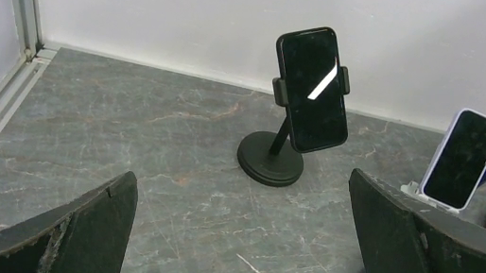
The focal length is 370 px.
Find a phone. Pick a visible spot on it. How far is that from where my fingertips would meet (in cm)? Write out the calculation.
Where the fingertips would meet: at (243, 180), depth ≈ 14.9 cm
Phone: at (308, 53), depth ≈ 44.6 cm
Ahead = object depth − fingertip depth = 44.6 − 14.9 = 29.7 cm
Right of the fingertips ≈ 7.5 cm
Down from the fingertips ≈ -11.6 cm
Straight-line distance = √(ahead² + right² + down²) = √(29.7² + 7.5² + (-11.6)²) = 32.8 cm
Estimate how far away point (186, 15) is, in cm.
68.4
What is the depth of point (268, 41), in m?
0.721
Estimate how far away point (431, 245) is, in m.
0.084
